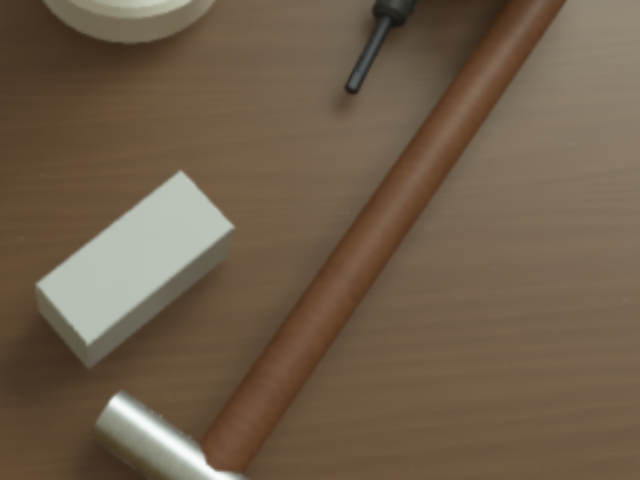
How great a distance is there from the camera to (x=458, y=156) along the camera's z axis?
0.712 m

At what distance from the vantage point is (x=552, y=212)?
726 millimetres

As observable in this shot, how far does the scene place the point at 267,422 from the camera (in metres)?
0.646

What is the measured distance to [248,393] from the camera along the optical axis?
2.125 ft

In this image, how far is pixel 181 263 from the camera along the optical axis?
643mm

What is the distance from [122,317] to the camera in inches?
24.87
